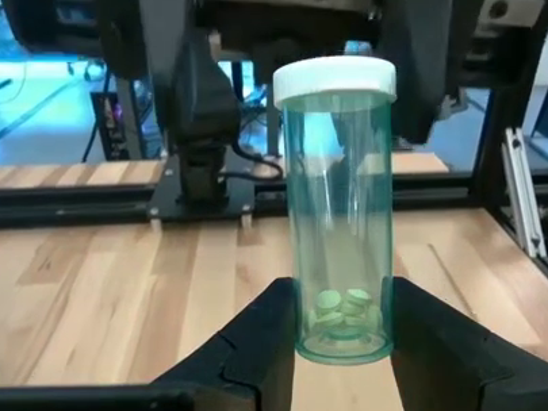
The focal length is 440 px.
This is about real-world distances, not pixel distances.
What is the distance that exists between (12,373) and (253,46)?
332 millimetres

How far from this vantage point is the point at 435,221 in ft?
1.746

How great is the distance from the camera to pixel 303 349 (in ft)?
0.316

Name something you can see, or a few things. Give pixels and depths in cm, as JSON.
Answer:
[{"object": "teal-green medicine bottle", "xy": [337, 229], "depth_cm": 9.3}, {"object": "white cap", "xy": [334, 79], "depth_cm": 8.7}]

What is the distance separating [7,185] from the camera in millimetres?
625

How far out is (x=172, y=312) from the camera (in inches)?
15.90

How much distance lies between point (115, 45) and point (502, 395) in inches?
5.53

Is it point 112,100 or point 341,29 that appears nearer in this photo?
point 341,29

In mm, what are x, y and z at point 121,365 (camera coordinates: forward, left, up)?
(352, 122, -129)

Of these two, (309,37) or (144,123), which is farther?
(144,123)

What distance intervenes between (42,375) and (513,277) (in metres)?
0.441

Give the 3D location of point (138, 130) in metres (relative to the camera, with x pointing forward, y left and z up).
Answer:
(1.815, 0.544, 0.302)

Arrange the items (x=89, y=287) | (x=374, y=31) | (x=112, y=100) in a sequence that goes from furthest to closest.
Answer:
(x=112, y=100) > (x=89, y=287) > (x=374, y=31)

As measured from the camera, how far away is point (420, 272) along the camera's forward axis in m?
0.445

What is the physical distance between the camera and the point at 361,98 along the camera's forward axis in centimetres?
8.9

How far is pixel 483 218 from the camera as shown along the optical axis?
0.536m

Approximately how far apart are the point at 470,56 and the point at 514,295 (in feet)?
1.063

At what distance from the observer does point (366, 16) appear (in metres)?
0.153
